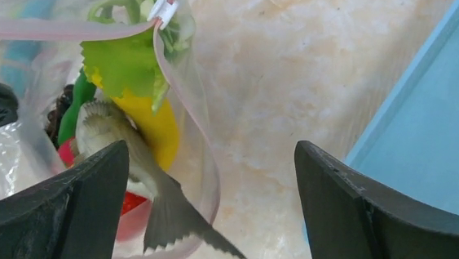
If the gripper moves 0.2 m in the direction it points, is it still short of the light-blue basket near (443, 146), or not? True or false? False.
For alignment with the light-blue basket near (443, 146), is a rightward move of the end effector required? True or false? True.
